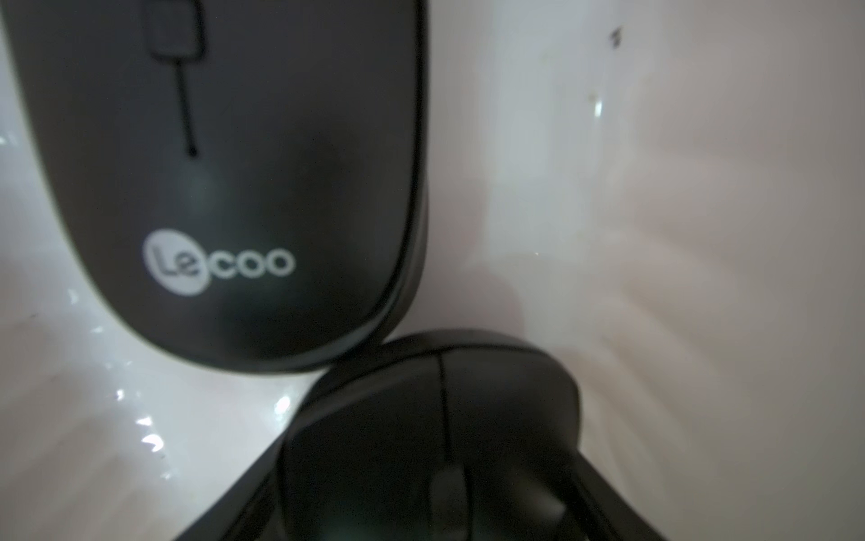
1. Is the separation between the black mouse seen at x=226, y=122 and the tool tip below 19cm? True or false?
True.
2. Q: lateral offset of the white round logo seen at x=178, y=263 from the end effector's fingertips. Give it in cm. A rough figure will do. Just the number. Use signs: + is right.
-3
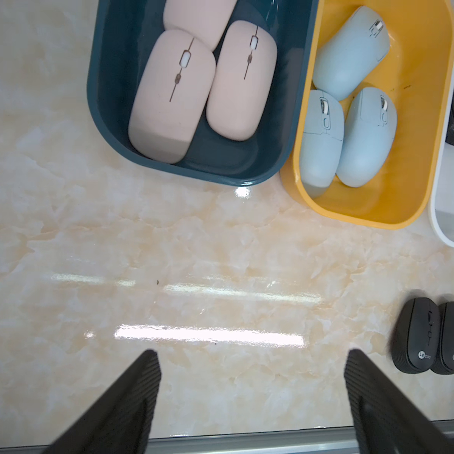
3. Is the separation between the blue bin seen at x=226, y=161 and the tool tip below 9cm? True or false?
False.
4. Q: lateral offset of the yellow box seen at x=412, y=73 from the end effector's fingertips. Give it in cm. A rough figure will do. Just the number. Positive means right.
19
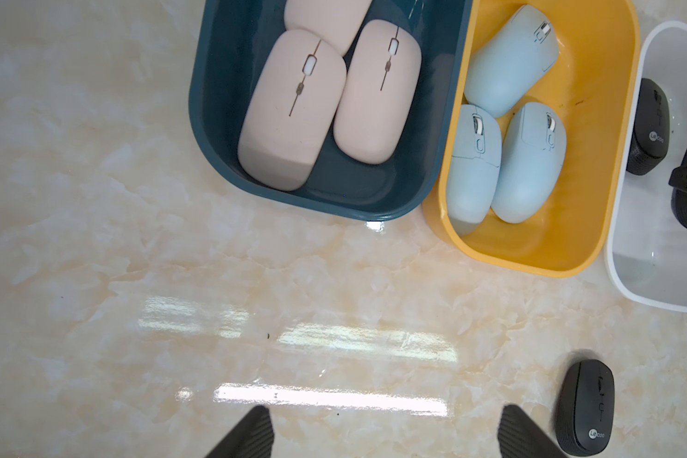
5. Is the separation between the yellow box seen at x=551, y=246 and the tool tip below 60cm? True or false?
True.
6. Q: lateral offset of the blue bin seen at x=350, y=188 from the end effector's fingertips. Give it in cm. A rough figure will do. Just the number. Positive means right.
-3
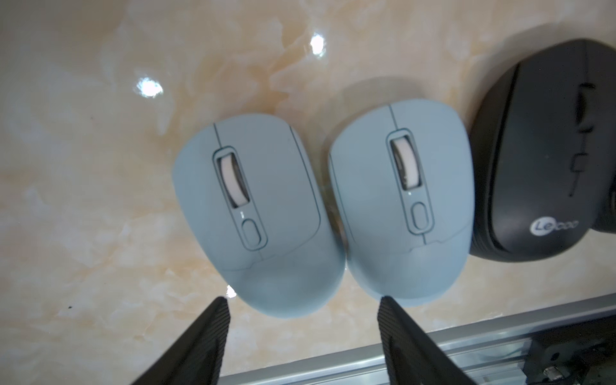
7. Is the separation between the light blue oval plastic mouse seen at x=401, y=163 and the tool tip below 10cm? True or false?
True.
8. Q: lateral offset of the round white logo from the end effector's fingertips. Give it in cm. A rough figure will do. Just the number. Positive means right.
10
